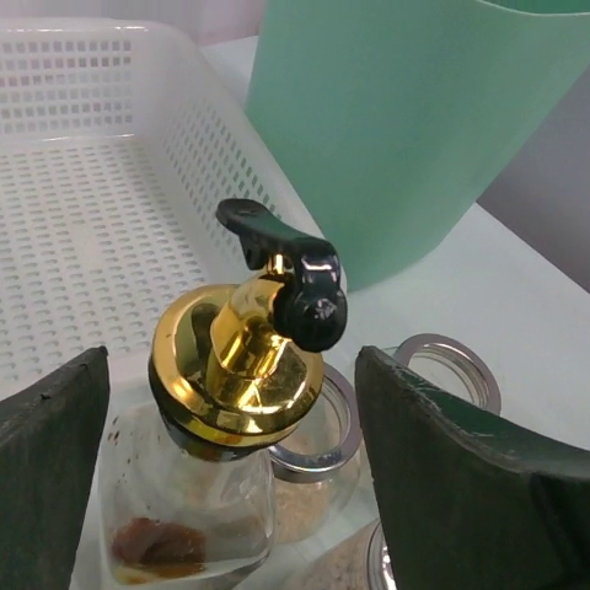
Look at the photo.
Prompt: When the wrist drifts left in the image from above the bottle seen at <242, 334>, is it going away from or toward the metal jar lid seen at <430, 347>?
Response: away from

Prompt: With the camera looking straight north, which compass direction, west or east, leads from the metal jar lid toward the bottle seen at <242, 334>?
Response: west

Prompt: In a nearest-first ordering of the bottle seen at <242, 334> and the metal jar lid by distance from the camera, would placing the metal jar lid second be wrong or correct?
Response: correct

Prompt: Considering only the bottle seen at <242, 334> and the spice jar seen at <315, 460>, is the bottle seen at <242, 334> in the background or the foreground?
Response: the foreground

